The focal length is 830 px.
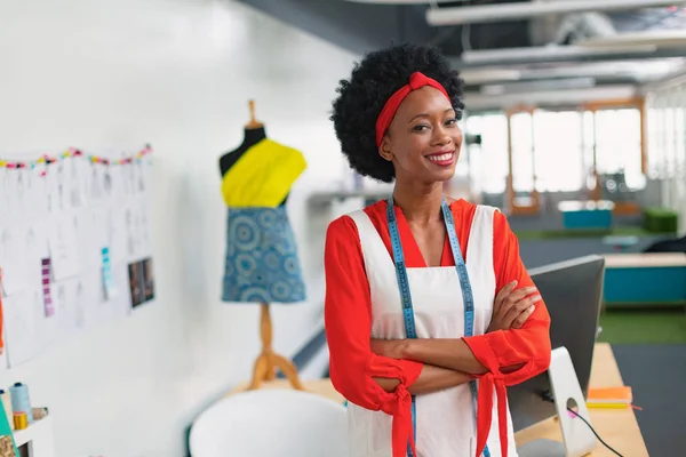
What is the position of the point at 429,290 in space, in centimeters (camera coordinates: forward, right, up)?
(190, 20, -14)

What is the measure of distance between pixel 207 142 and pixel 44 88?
1652 millimetres

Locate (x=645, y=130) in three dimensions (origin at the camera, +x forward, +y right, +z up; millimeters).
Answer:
(19766, 7167, 2317)

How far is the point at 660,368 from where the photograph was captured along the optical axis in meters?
6.87

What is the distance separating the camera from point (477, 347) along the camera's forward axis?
75.0 inches

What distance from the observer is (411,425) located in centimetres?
189

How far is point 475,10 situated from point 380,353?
19.9ft

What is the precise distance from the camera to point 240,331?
4.92 m

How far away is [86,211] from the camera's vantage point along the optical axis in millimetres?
3100

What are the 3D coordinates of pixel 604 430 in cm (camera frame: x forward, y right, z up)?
(289, 90, -70)

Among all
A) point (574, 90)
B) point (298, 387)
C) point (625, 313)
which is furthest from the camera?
point (574, 90)

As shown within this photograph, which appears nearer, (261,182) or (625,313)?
(261,182)

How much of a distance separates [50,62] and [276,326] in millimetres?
3133

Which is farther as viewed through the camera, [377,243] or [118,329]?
[118,329]

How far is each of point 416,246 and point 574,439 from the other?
1005mm

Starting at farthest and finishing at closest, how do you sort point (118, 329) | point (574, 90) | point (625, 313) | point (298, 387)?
point (574, 90), point (625, 313), point (298, 387), point (118, 329)

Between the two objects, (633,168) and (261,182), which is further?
(633,168)

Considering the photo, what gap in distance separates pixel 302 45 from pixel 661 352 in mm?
4119

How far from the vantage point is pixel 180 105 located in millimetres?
4078

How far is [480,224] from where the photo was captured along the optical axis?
6.64 feet

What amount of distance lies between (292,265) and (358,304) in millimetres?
2238

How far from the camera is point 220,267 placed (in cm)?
462

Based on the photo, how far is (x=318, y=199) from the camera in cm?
677
